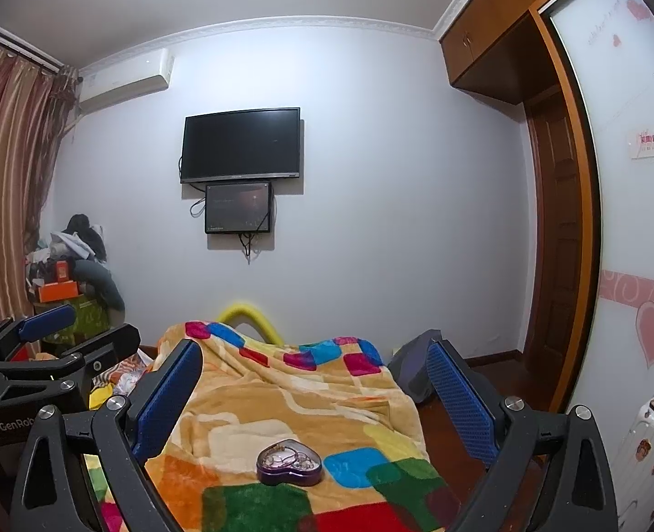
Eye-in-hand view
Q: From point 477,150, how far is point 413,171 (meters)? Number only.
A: 0.55
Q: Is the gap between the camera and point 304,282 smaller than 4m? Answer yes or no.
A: Yes.
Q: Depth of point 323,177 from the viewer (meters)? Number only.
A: 1.58
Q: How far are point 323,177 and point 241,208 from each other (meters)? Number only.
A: 0.50
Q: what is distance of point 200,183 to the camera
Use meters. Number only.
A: 1.52
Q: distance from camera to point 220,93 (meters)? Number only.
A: 1.47
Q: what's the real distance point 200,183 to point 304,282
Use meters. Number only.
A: 0.86
